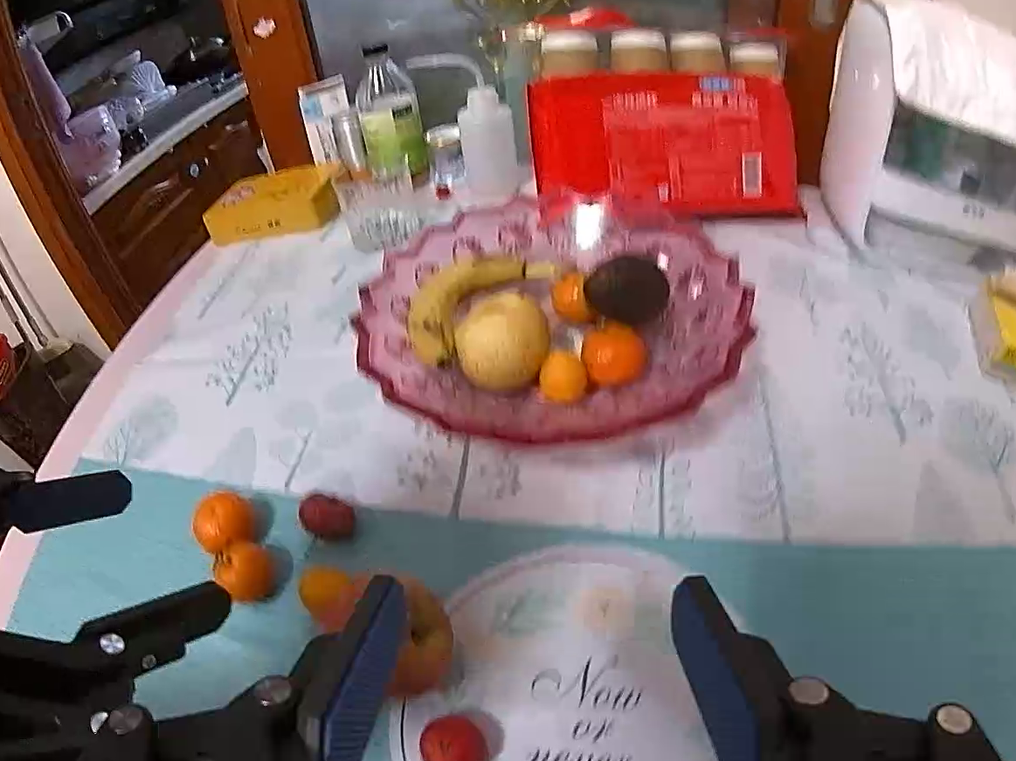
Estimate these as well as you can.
**Would a ruler show the yellowish fruit seen at [504, 334] as wider than 4 cm?
1) Yes 2) No**
1)

**Please give distance of the yellowish fruit seen at [504, 334] from the dark avocado seen at [625, 287].
1) 4.2 cm 2) 2.0 cm 3) 18.3 cm 4) 8.7 cm**
4)

**Can you tell how far the dark avocado is from the camera?
1) 16.3 cm 2) 34.2 cm**
2)

